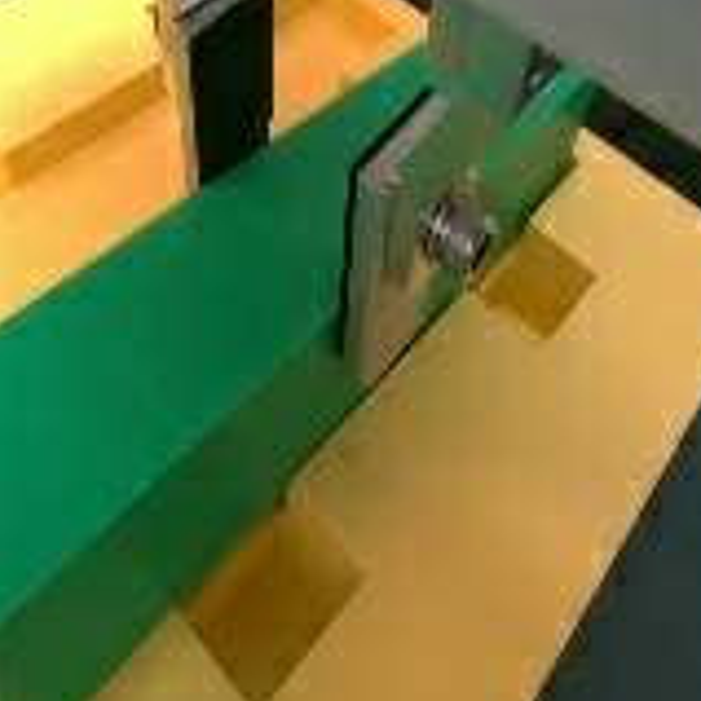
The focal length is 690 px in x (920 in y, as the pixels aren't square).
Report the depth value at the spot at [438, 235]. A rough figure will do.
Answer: about 12 cm
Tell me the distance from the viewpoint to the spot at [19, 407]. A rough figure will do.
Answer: about 10 cm
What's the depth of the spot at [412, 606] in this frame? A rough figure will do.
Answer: about 14 cm
